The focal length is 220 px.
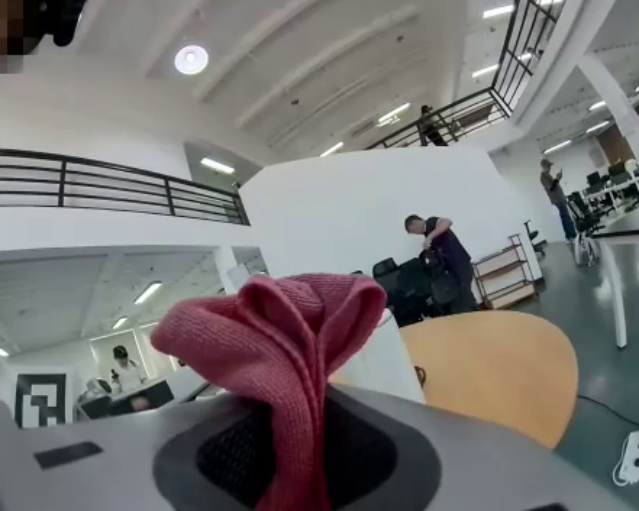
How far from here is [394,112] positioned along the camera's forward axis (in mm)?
6569

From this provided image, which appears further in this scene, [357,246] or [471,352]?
[357,246]

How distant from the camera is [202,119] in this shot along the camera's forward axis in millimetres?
4199

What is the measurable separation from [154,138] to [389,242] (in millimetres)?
4284

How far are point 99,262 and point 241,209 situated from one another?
2692mm

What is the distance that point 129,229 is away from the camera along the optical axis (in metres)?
2.032

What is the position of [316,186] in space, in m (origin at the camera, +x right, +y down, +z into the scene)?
(-0.040, -1.125, 3.487)

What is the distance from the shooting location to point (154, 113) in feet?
10.289

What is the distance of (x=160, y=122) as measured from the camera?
10.525 ft

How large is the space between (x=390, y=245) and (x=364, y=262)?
448mm

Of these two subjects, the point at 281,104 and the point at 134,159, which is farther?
the point at 281,104

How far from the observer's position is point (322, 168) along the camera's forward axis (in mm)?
3460

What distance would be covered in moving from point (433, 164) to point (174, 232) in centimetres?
364.2

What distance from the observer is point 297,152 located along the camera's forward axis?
754.5 centimetres

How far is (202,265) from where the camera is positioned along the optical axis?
407.3cm

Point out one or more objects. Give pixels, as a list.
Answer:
- kettle [376, 352]
- cloth [277, 387]

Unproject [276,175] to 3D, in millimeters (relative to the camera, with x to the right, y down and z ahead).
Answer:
(-763, -1438, 3793)

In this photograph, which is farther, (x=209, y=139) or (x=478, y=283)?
(x=209, y=139)
